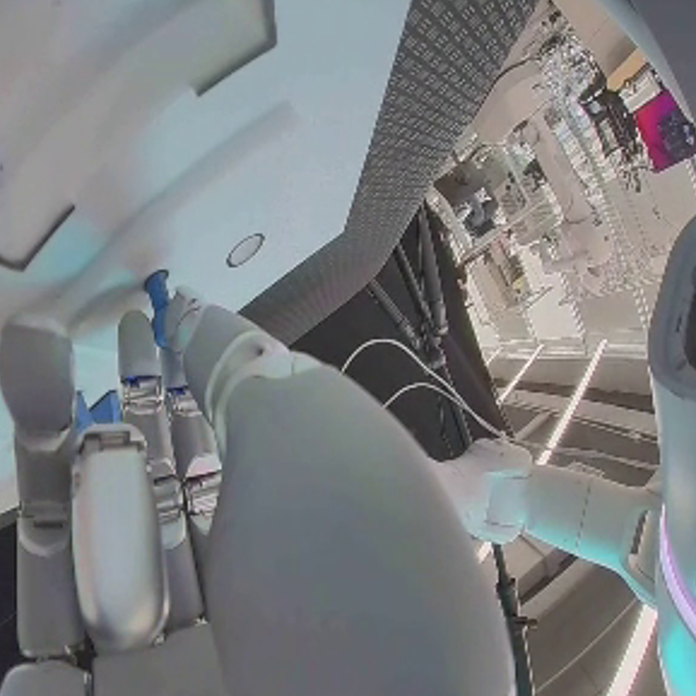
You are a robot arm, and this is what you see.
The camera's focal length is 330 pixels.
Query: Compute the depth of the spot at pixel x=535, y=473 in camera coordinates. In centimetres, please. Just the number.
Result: 43.3
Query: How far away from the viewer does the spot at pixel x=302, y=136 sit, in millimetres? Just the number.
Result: 123
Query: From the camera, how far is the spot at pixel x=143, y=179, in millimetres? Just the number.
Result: 77
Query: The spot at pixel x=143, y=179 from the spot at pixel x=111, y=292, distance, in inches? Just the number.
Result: 1.8
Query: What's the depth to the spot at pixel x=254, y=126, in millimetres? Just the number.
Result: 97
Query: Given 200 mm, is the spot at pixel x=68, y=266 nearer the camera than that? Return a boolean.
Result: True
